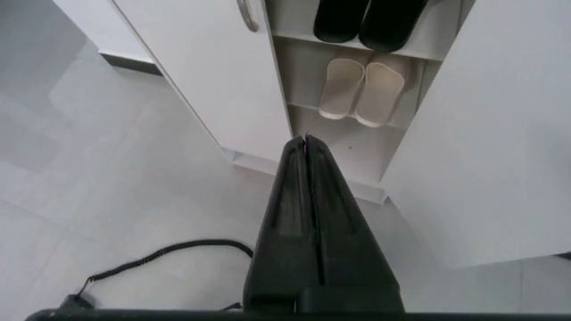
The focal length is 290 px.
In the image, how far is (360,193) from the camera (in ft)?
2.973

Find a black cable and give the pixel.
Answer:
(168, 251)

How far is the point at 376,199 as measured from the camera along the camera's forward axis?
36.06 inches
